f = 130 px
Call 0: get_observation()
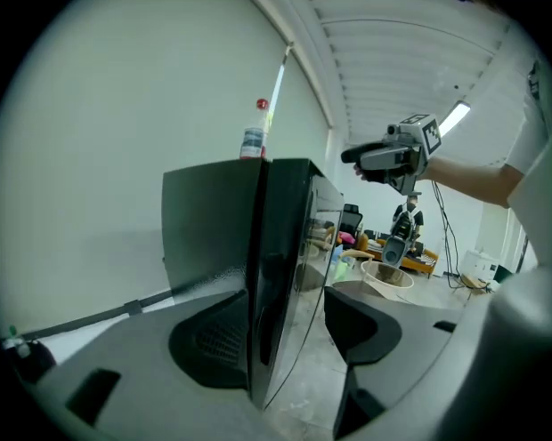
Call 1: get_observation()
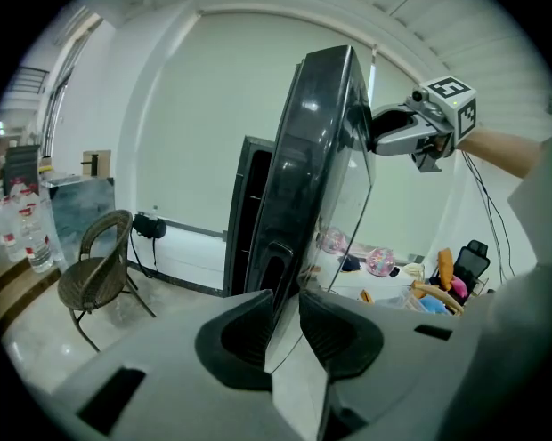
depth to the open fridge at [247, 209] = 43.0 cm
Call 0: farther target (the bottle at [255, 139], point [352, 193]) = point [352, 193]
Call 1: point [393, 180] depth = 94.7 cm
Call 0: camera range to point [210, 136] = 60.2 cm
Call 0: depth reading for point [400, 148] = 15.3 cm
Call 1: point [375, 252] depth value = 106.5 cm
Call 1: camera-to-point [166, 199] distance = 94.9 cm
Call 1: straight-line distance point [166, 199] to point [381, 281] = 207.9 cm
